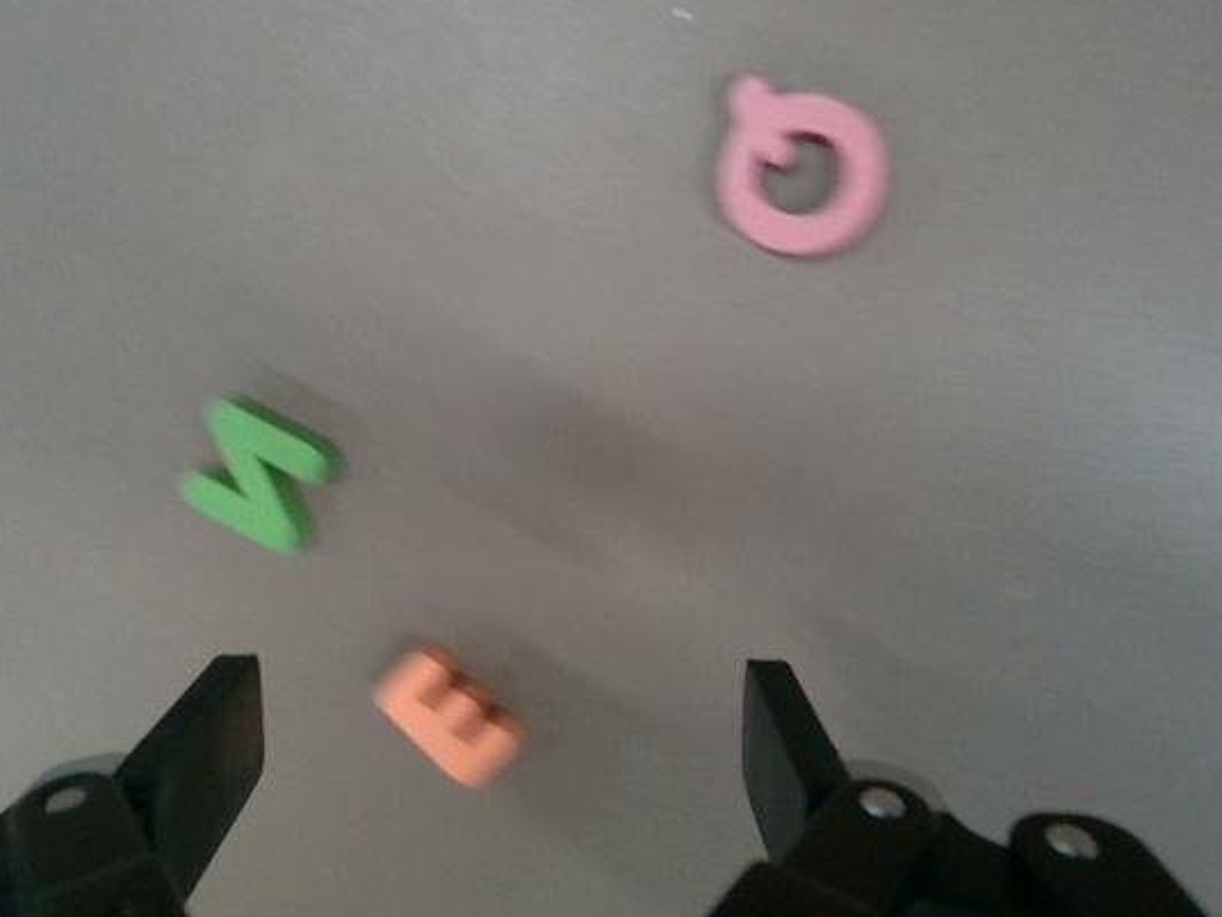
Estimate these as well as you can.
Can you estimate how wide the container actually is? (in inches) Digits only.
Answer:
Container not visible
